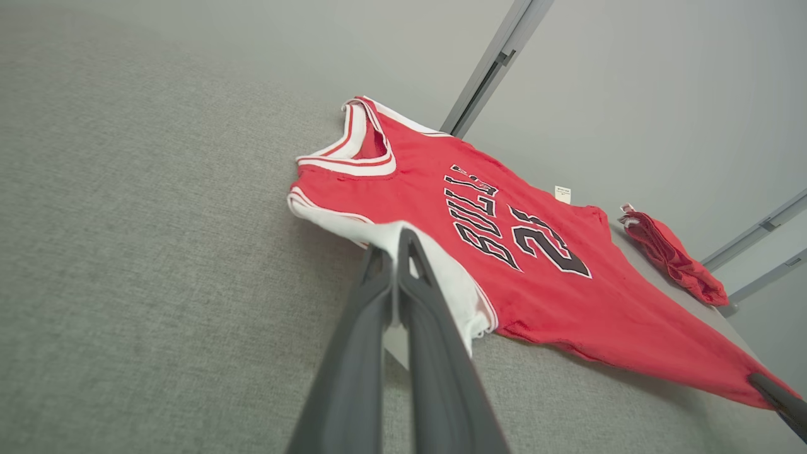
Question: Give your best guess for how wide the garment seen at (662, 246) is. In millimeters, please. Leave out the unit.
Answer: 45

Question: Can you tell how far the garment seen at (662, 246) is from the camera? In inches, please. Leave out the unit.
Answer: 18.6

